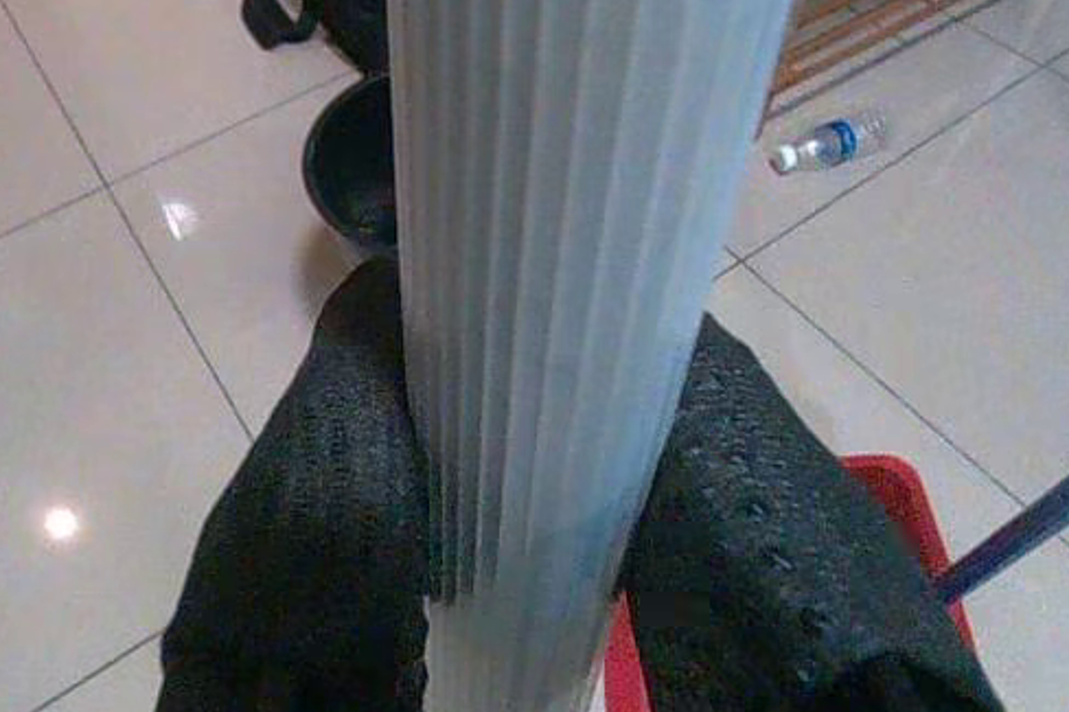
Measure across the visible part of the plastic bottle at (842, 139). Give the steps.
True size ≈ 14.9 cm
Opposite edges: (772, 163), (886, 125)
Size in the image = √((886 − 772)² + (163 − 125)²) = 120 px
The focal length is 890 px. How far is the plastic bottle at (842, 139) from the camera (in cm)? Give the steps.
Distance = focal length × true size ÷ size in the image = 890 × 14.9 ÷ 120 = 110.5 cm
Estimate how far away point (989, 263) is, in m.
0.945
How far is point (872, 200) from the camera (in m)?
1.008
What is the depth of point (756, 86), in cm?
5.5
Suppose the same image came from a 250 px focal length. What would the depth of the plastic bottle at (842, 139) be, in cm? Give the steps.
Distance = focal length × true size ÷ size in the image = 250 × 14.9 ÷ 120 = 31.0 cm
